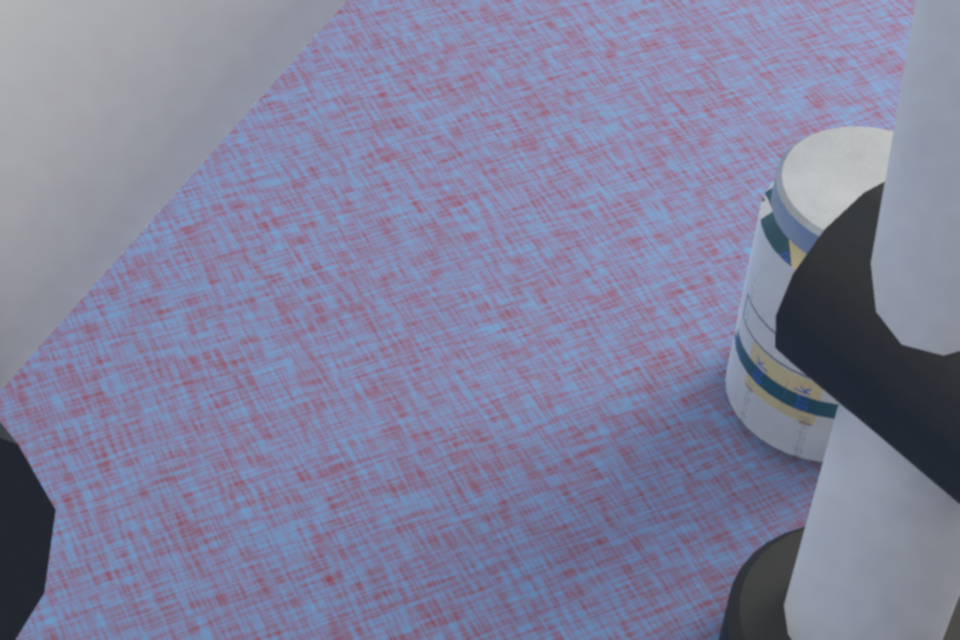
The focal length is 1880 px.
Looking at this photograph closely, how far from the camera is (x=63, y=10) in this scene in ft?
0.77

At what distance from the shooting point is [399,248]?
2.761ft

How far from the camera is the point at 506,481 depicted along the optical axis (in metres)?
0.75

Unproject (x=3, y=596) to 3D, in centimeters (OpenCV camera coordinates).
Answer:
(-6.6, 3.8, 26.1)

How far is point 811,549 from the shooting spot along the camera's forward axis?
62.7cm

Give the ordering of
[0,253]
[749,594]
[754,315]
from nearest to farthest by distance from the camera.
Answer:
1. [0,253]
2. [749,594]
3. [754,315]

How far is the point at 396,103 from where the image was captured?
0.91 metres

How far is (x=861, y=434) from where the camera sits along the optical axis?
0.58 meters

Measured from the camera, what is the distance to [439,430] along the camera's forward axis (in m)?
0.77

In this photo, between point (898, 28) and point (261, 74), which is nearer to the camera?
point (261, 74)

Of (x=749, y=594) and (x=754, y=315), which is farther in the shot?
(x=754, y=315)

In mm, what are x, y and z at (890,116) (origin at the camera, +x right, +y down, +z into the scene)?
(202, -100, 925)

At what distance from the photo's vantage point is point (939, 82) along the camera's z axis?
0.47 metres

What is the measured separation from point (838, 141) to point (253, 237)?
26.9cm

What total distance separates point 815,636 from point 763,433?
13.4cm

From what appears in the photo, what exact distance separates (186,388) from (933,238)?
369 mm

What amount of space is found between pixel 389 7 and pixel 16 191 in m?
0.74

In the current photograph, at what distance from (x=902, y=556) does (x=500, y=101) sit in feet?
1.28

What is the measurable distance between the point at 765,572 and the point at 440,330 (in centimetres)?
19.5

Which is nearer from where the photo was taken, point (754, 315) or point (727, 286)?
point (754, 315)

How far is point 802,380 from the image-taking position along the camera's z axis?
2.393 ft

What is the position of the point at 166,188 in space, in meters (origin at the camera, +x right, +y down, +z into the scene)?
(-0.043, -0.018, 0.257)

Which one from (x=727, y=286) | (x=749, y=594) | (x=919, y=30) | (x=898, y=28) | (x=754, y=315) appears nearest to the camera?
(x=919, y=30)
